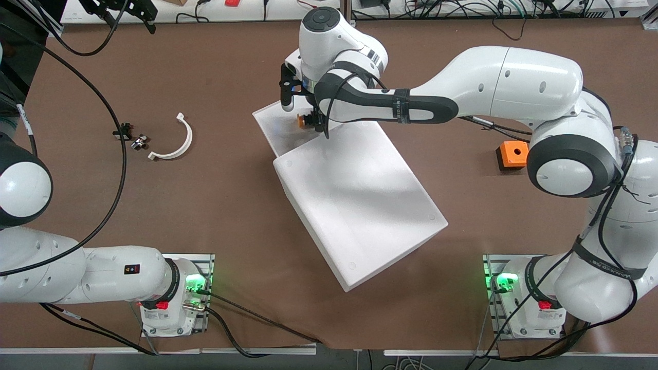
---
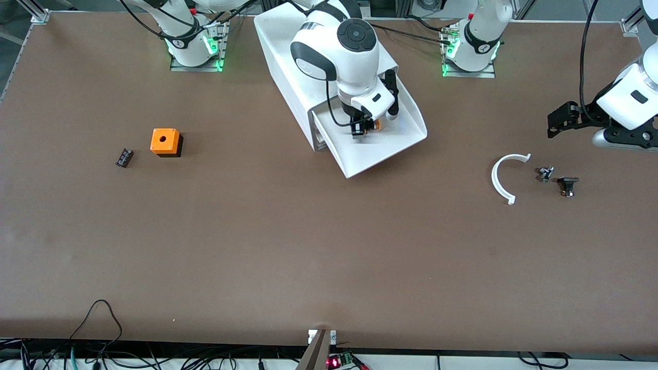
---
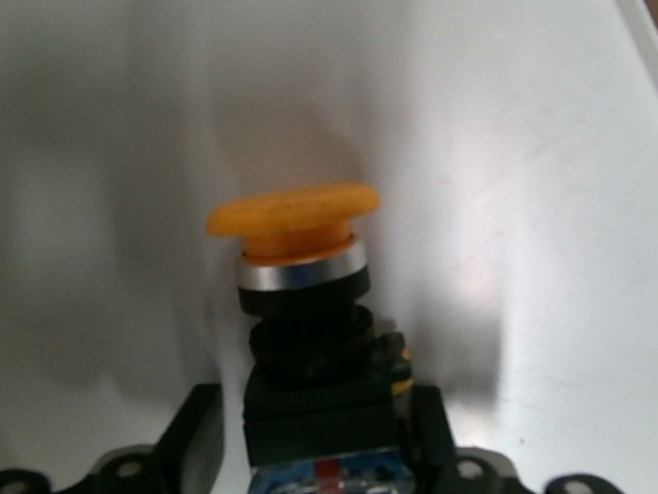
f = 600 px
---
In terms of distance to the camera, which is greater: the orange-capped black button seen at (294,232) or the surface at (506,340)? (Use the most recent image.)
surface at (506,340)
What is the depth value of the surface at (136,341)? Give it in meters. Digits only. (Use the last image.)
0.164
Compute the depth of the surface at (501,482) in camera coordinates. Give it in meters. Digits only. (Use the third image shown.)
0.115
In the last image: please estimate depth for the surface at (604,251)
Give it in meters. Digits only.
0.155
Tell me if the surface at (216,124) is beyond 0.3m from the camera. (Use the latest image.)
No.
